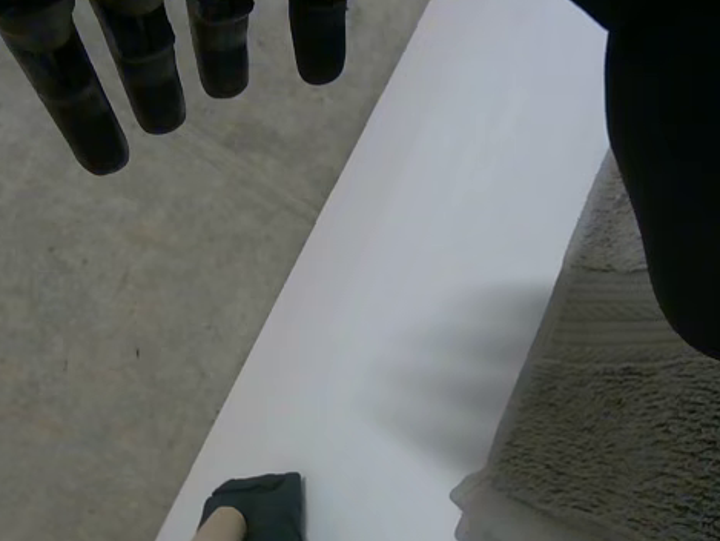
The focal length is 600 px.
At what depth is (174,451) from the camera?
1.923 ft

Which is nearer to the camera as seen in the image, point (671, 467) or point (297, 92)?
point (671, 467)

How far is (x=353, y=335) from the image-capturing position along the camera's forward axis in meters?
0.40

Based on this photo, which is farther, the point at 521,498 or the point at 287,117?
the point at 287,117

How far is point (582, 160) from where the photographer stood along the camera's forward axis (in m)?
0.28

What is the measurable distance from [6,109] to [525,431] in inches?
20.73

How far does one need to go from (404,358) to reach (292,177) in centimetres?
35.8

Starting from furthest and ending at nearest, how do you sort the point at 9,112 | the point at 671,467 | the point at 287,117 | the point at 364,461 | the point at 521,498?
the point at 287,117 → the point at 9,112 → the point at 364,461 → the point at 521,498 → the point at 671,467

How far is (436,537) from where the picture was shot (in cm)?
23.5

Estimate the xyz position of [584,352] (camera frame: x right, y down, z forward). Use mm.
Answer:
(81, 30, 221)

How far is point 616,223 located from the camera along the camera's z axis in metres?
0.24

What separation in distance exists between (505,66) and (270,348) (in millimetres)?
308

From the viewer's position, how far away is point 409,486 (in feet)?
0.88

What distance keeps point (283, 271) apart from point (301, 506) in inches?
12.95

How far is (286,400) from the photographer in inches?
17.73

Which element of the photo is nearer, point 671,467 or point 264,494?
point 671,467

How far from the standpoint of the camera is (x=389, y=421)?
309 mm

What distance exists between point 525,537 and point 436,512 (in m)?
0.05

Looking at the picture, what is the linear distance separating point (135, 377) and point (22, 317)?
11.6cm

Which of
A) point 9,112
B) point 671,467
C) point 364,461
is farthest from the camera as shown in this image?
point 9,112

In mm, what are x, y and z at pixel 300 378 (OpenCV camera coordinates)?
(-45, 81, 447)

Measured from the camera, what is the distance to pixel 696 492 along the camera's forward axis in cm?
16.2

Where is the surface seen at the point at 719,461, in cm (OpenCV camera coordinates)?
(9.6, 5.1, 16.1)
